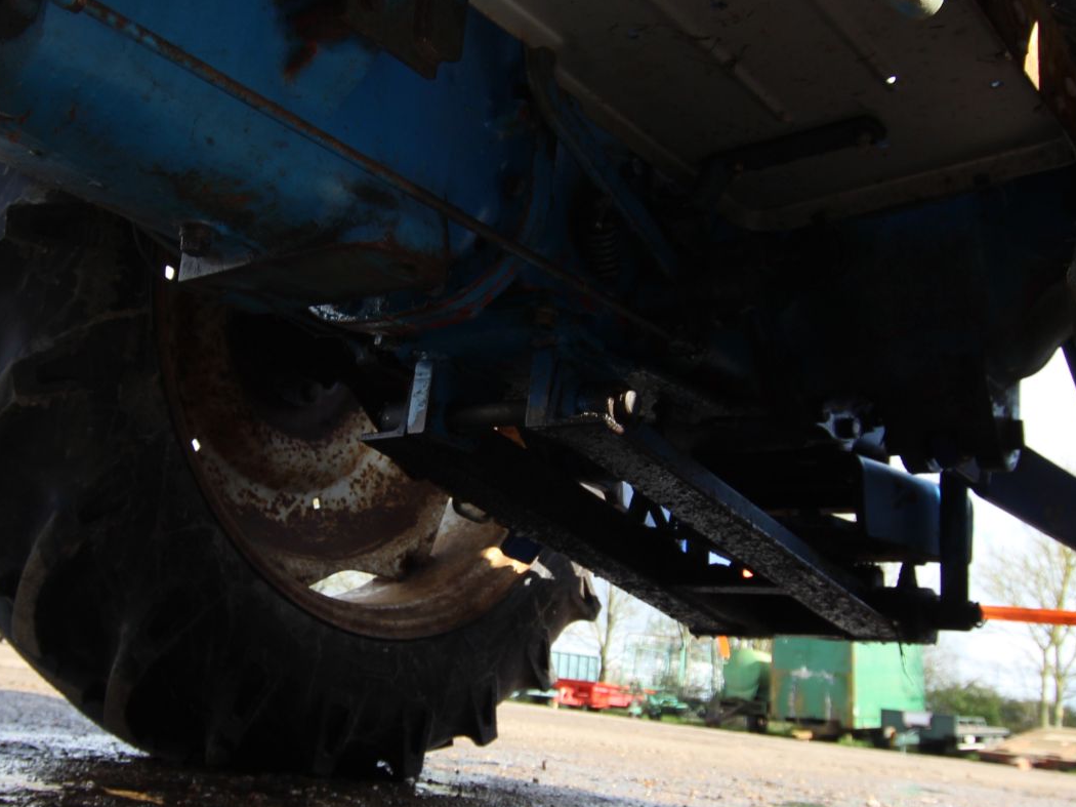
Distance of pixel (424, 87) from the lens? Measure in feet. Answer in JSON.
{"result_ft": 5.4}
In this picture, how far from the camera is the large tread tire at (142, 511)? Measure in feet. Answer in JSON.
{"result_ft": 7.1}
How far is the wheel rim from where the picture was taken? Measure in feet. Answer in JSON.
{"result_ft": 8.7}
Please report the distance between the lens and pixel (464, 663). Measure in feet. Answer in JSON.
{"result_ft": 8.8}
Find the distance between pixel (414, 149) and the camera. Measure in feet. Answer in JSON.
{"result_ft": 5.4}
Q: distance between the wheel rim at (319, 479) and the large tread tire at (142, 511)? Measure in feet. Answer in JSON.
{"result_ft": 1.8}
